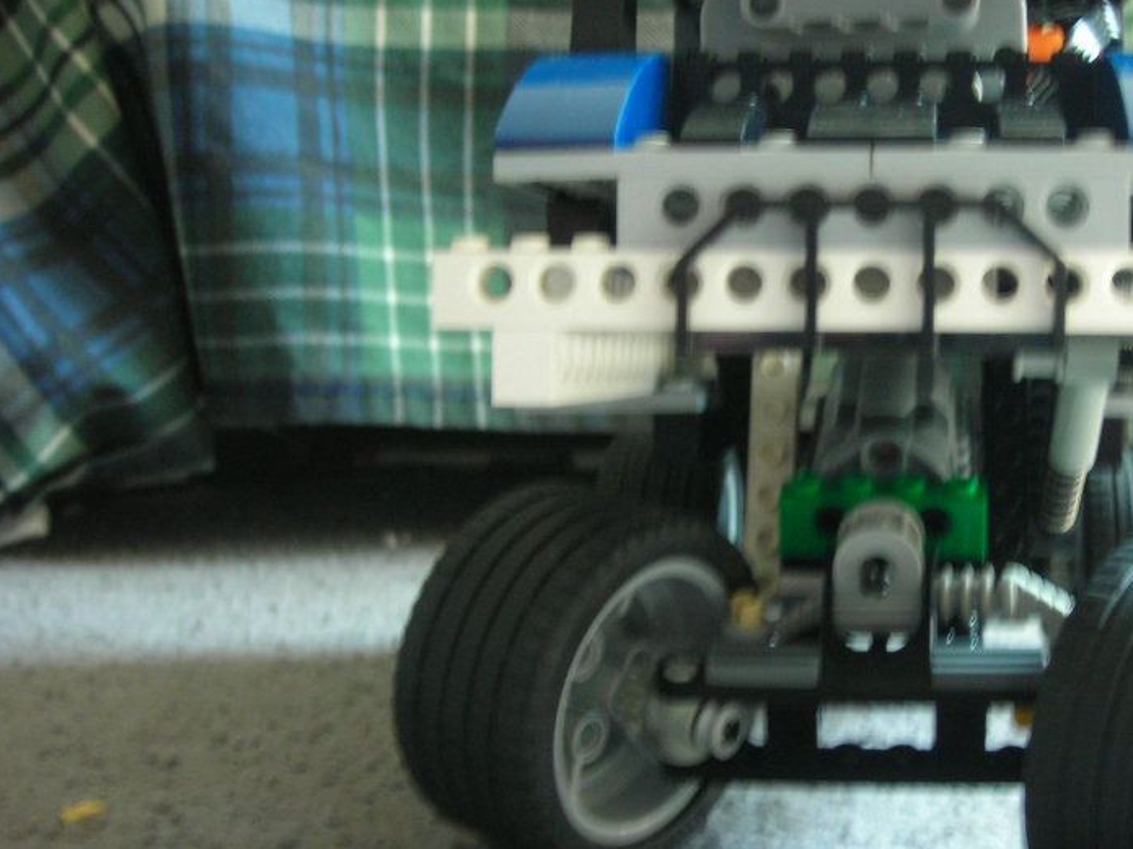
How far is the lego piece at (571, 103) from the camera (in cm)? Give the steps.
Edge pixels: (504, 105), (668, 102)
Real span ≈ 2.2 cm
Apparent span = √((668 - 504)² + (105 - 102)²) = 164 px
Focal length ≈ 1830 px
Depth = focal length × real span / apparent span = 1830 × 2.2 / 164 = 24.5 cm
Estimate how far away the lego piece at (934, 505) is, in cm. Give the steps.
Edge pixels: (780, 518), (988, 518)
Real span ≈ 3.2 cm
Apparent span = 988 - 780 = 208 px
Depth = focal length × real span / apparent span = 1830 × 3.2 / 208 = 28.2 cm
